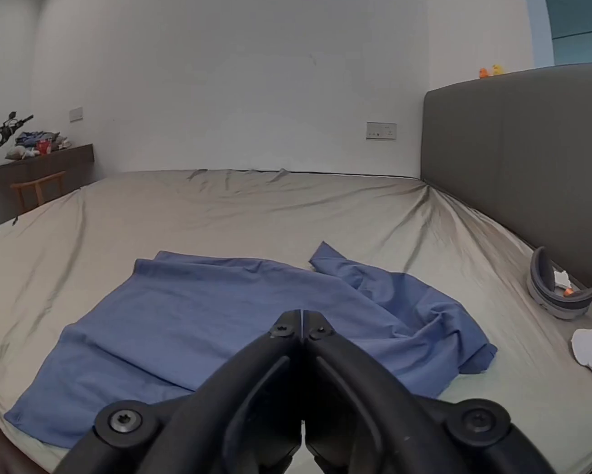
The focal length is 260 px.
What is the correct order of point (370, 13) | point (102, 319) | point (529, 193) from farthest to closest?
point (370, 13)
point (529, 193)
point (102, 319)

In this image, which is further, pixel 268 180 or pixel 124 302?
pixel 268 180

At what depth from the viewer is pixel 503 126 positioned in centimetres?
58.3

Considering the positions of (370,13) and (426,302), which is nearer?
(426,302)

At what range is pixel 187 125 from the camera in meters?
1.365

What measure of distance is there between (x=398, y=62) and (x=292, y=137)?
75.5cm

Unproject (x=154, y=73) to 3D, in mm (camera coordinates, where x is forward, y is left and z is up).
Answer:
(1226, 902, 990)

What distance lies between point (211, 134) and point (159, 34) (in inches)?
30.95

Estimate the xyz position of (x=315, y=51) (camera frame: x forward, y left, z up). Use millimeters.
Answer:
(1147, -105, 997)

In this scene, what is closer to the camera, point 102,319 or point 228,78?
point 102,319

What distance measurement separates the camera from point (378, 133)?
1316 mm

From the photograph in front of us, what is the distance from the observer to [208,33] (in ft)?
3.667

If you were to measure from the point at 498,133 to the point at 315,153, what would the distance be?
96.2 cm

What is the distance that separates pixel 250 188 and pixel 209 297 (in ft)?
2.451

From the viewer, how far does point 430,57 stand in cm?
107.4

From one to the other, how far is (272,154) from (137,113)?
0.960 meters

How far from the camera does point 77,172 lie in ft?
4.703

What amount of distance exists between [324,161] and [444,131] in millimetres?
675

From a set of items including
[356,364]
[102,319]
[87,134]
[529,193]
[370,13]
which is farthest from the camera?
[87,134]

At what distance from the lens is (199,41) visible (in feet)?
3.735

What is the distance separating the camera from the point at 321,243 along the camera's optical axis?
2.021ft

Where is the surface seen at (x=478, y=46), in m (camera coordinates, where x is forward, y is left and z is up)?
(0.654, -0.741, 0.737)

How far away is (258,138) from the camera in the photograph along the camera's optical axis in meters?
1.378
